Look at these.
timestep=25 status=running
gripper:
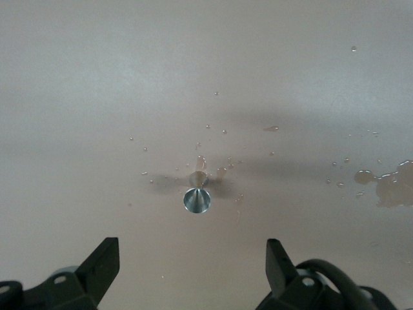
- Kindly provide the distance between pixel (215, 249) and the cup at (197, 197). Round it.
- About 21 cm, straight-line.
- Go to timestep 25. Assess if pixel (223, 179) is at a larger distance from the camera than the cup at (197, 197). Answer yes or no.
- Yes
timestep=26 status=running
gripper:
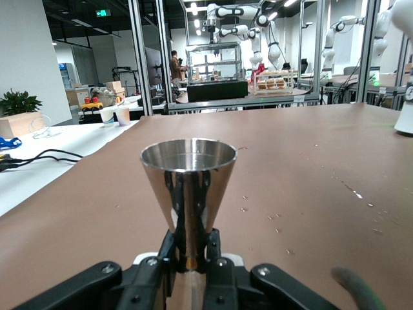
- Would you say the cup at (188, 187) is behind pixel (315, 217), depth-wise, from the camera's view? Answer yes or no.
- No
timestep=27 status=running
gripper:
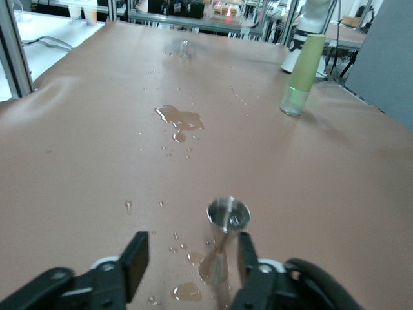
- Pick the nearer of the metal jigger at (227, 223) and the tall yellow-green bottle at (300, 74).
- The metal jigger is nearer the lens.
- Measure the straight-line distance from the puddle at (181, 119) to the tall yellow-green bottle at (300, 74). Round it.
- Estimated: 38 cm.
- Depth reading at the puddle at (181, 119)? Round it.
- I'd say 68 cm.
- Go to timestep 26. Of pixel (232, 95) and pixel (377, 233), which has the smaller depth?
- pixel (377, 233)
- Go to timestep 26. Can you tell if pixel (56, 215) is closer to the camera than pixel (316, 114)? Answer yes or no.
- Yes
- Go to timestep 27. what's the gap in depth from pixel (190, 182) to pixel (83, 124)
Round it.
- Looks like 11 cm.
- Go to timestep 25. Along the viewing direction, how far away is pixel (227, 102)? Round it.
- Around 51 cm.
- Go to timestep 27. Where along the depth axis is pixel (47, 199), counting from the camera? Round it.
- Approximately 40 cm.
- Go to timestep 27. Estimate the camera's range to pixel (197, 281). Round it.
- 33 cm.
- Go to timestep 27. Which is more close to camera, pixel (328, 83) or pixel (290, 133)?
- Pixel (290, 133) is nearer the lens.
